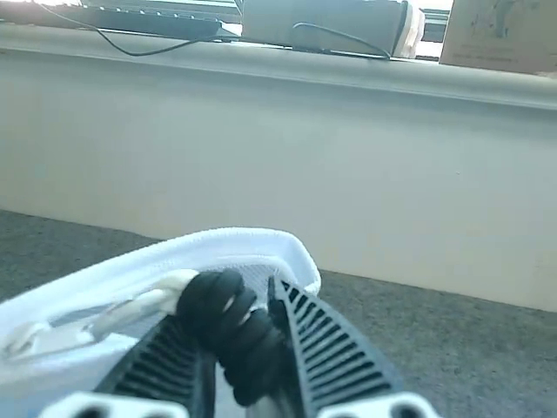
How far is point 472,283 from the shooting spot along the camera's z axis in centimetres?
61.1

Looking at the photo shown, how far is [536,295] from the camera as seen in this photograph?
595 mm

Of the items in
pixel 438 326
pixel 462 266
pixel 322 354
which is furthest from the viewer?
pixel 462 266

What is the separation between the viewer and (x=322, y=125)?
0.57 meters

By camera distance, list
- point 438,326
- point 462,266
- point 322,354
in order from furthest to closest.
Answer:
point 462,266
point 438,326
point 322,354

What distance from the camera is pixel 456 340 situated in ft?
1.64

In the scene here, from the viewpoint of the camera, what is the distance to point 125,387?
0.08 m

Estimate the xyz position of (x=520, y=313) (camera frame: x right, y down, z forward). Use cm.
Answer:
(33.4, 14.9, 56.6)

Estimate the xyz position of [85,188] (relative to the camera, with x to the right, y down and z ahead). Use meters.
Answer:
(-0.335, -0.034, 0.651)

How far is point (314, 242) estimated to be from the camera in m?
0.64

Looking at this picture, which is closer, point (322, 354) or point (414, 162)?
point (322, 354)

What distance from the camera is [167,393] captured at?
0.269 feet

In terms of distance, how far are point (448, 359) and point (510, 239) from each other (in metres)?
0.22

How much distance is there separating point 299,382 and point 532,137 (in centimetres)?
56.3

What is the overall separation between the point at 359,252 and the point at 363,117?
8.35 inches

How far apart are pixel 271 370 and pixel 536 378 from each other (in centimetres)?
47.4

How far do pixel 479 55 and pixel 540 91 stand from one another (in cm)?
10.0

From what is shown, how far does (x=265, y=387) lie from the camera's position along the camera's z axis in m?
0.10

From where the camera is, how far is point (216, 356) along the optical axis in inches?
3.97

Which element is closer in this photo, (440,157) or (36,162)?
(440,157)

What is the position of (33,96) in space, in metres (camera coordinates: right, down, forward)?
(-0.393, -0.174, 0.604)

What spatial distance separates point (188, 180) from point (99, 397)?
57.3 centimetres

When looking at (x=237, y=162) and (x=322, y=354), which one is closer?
(x=322, y=354)
